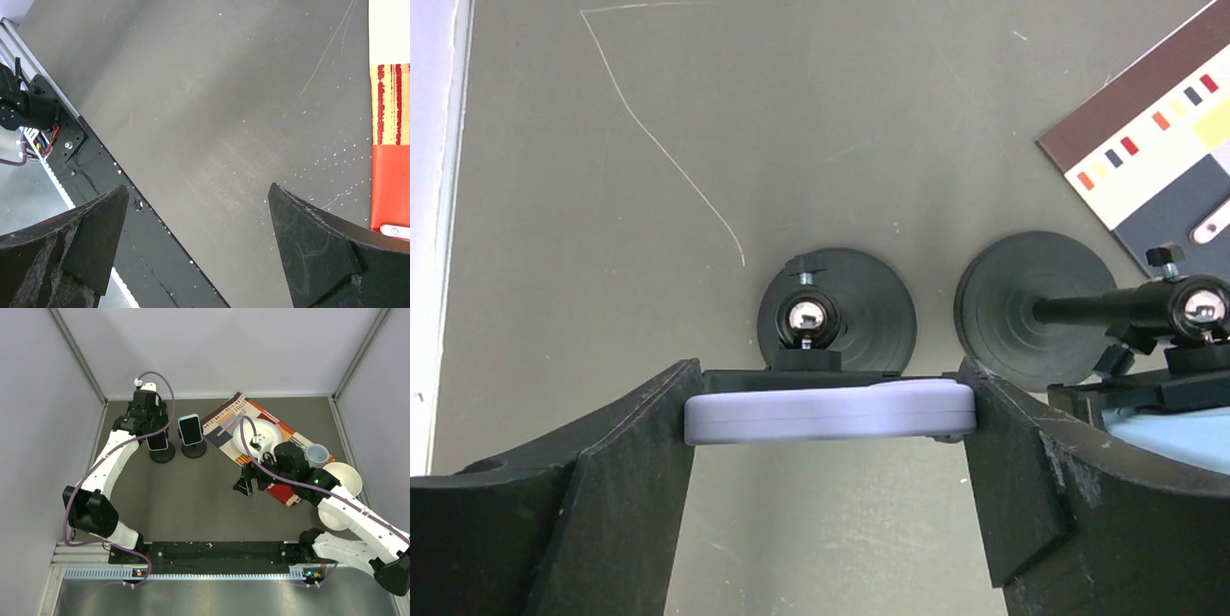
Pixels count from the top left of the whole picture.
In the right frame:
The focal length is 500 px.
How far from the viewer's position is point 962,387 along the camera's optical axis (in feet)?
0.429

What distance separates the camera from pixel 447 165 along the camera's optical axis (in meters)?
0.393

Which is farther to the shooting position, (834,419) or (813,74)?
(813,74)

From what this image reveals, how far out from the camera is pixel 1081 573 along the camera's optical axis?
0.074 metres

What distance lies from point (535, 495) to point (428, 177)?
44.7 cm

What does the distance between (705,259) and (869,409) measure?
273mm

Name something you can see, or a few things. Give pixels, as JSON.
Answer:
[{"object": "black phone stand", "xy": [838, 308]}]

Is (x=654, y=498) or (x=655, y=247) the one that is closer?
(x=654, y=498)

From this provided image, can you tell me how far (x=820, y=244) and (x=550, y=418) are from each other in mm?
244

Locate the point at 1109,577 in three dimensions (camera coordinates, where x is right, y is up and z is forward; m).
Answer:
(0.039, -0.037, 0.068)

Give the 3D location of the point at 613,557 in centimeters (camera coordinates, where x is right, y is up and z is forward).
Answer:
(-3.8, -4.4, 8.8)

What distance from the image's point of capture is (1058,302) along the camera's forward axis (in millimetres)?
302

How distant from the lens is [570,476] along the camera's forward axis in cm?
7.4

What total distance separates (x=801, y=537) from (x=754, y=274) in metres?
0.195

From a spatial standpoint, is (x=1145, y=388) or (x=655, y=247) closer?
(x=1145, y=388)

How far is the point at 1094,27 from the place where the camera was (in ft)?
1.179

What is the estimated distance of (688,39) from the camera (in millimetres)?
381

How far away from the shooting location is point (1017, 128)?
1.184ft
